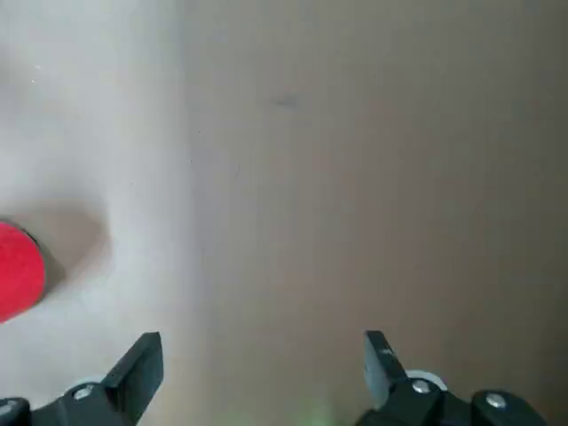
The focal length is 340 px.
The spot at pixel column 431, row 26 is how far from the camera? A rough figure will do. Tell me briefly.
Answer: 587 mm, roughly.
Let me check the distance from the spot at pixel column 74, row 134 to the spot at pixel column 154, row 193. A rough figure will do. Tell me briefly.
Answer: Roughly 173 mm.
The spot at pixel column 431, row 26 from the spot at pixel column 152, row 268, distance? A rough figure will do. Tell me briefly.
Answer: Close to 659 mm.
Which one is farther, camera-wise: the spot at pixel column 74, row 134 or the spot at pixel column 405, row 409? Answer in a sentence.
Answer: That's the spot at pixel column 74, row 134.
Estimate depth: the spot at pixel column 154, row 193. A rough figure will do. Tell me briefly.
Answer: Around 621 mm.
camera to the spot at pixel column 530, row 394 distance pls
A rough figure will do. Answer in a sentence.
Answer: It's about 677 mm away.
